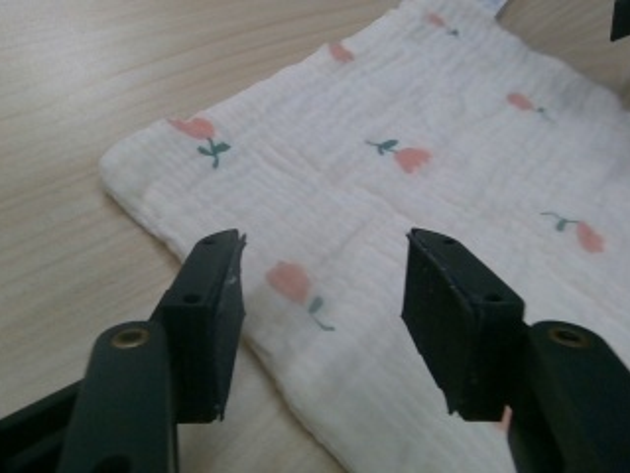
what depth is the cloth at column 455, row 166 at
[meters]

0.207 m

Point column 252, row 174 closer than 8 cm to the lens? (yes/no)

No

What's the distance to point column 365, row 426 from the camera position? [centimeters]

12.9 cm

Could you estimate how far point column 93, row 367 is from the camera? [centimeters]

6.1 cm

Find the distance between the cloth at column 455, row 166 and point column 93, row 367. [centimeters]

18.5 cm

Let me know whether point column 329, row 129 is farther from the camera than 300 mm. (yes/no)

No

